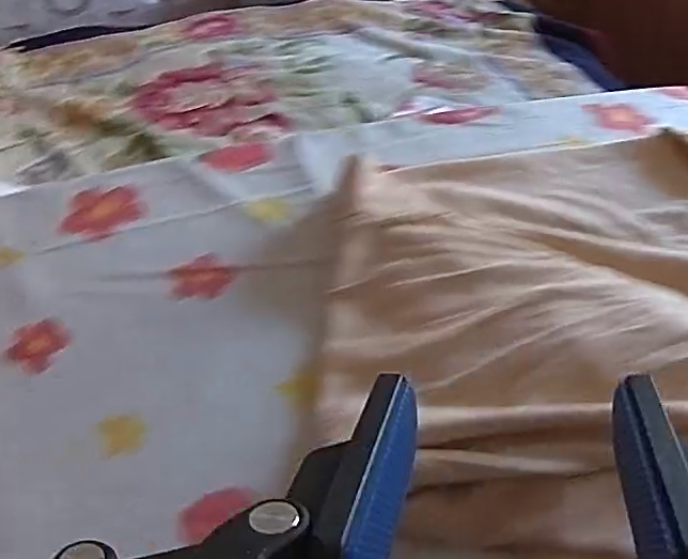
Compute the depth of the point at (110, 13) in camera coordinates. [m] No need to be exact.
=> 1.88
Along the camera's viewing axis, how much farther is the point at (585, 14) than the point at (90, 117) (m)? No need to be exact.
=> 0.81
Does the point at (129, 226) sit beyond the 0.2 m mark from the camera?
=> Yes
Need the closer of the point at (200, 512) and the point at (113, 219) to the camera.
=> point at (200, 512)
